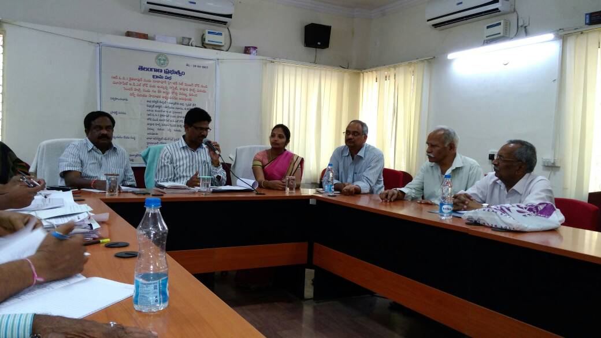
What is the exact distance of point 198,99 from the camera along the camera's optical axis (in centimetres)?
484

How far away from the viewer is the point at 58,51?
4.16 m

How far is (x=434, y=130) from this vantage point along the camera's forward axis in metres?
3.06

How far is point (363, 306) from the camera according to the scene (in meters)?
3.04

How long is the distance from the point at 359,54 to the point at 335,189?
2982 mm

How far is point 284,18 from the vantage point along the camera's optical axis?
17.8 ft

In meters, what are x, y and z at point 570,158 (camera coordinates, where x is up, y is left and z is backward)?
(0.09, -2.27, -3.62)

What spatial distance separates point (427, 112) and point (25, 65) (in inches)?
164

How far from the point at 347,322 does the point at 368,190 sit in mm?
1152

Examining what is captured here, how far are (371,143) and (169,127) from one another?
257 centimetres

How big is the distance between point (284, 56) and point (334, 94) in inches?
33.5

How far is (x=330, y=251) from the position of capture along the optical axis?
9.70 feet

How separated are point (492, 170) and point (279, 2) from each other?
3.20 m

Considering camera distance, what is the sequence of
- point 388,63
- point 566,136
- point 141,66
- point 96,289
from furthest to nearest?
point 388,63 → point 141,66 → point 566,136 → point 96,289

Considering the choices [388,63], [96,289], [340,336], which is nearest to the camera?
[96,289]

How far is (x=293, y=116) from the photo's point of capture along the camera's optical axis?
5.46m

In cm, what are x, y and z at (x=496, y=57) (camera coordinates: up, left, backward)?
(110, -193, -424)

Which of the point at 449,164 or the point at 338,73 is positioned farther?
the point at 338,73

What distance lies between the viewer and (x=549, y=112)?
3801 millimetres

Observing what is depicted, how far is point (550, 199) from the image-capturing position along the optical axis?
2213mm

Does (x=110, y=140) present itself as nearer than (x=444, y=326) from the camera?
No

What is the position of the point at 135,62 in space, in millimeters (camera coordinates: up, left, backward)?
(1099, 1705, -4453)

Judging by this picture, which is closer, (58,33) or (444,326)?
(444,326)
